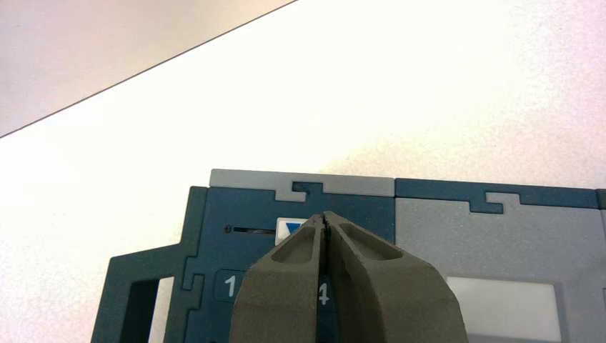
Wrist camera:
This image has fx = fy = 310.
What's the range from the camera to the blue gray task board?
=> Relative to the camera, the blue gray task board sits at a depth of 147mm.
